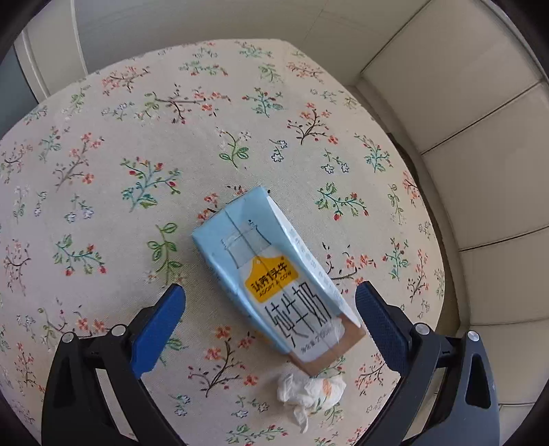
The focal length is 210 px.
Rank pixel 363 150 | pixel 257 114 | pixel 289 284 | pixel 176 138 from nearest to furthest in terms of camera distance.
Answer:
pixel 289 284 < pixel 176 138 < pixel 257 114 < pixel 363 150

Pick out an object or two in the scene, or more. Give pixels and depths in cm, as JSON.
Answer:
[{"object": "light blue milk carton", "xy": [275, 274], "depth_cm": 11.5}, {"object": "floral tablecloth", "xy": [137, 172], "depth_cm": 13.4}, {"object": "crumpled white tissue", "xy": [311, 389], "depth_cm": 11.6}]

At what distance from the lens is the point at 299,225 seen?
0.158 m

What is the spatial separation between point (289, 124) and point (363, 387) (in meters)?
0.267

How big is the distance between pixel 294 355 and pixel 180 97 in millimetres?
225

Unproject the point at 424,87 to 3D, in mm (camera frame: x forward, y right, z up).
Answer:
(441, 510, 462)

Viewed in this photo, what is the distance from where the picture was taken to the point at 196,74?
0.550ft

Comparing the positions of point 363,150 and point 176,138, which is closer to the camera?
point 176,138

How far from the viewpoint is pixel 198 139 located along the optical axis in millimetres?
151

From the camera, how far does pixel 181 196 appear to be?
0.461ft

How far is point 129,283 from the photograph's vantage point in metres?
0.117

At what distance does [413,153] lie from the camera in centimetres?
62.9

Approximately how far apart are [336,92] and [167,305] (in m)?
0.269

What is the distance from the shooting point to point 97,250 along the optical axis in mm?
113

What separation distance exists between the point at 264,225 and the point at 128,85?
204 mm

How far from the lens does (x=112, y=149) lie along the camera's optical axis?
0.423 ft

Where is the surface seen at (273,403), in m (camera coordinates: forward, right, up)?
(0.126, 0.003, -0.141)

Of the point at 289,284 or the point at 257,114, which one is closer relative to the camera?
the point at 289,284
